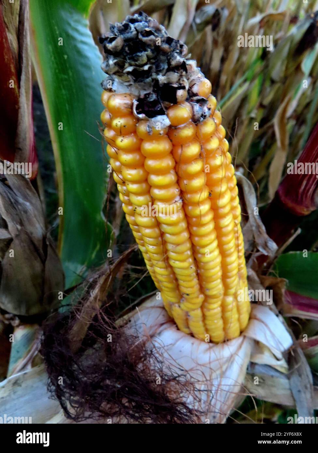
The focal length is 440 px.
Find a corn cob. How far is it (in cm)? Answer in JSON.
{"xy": [174, 178], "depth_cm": 18.3}
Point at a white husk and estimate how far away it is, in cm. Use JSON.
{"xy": [212, 357], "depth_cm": 25.7}
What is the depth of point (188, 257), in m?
0.209
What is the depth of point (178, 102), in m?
0.172
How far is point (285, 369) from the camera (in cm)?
26.5
